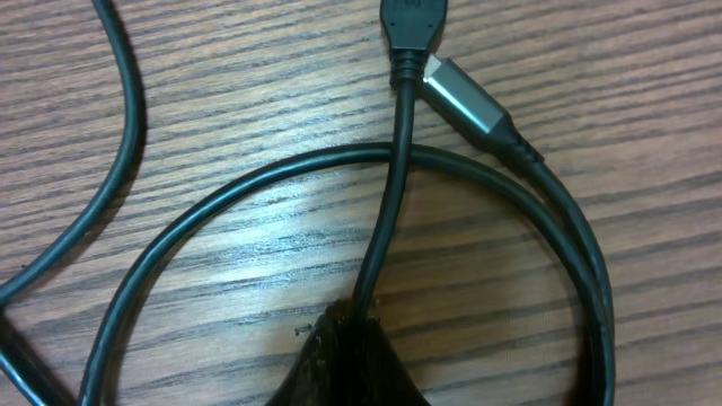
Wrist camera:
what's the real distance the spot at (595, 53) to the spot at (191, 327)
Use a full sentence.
Measured in 3D, the distance from the spot at (595, 53) to the spot at (191, 327) is 13.2 cm.
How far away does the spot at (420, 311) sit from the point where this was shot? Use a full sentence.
The spot at (420, 311) has a depth from the camera of 9.9 cm.
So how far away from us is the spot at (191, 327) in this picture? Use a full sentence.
The range from the camera to the spot at (191, 327) is 10.0 cm.
